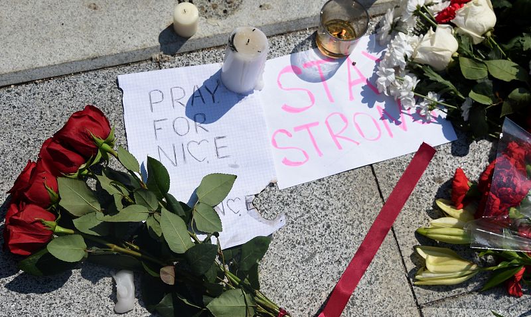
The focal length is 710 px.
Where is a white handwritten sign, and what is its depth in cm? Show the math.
Pixel: (337, 115)
Edge pixels: (265, 106), (454, 131)
Size in pixels = √((454 - 265)² + (131 - 106)²) = 191 px
Actual size ≈ 29.2 cm
Depth = focal length × actual size / size in pixels = 710 × 29.2 / 191 = 108.5 cm
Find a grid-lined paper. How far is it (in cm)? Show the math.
Pixel: (202, 139)
Edge pixels: (145, 73), (277, 228)
Size in pixels = √((277 - 145)² + (228 - 73)²) = 204 px
Actual size ≈ 30.1 cm
Depth = focal length × actual size / size in pixels = 710 × 30.1 / 204 = 104.8 cm
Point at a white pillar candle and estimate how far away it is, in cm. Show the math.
Pixel: (245, 60)
Edge pixels: (238, 93), (251, 27)
Size in pixels = √((251 - 238)² + (93 - 27)²) = 67 px
Actual size ≈ 9.4 cm
Depth = focal length × actual size / size in pixels = 710 × 9.4 / 67 = 99.6 cm
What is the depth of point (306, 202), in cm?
104.3
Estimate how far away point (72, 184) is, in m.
0.89
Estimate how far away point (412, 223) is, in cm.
105.5
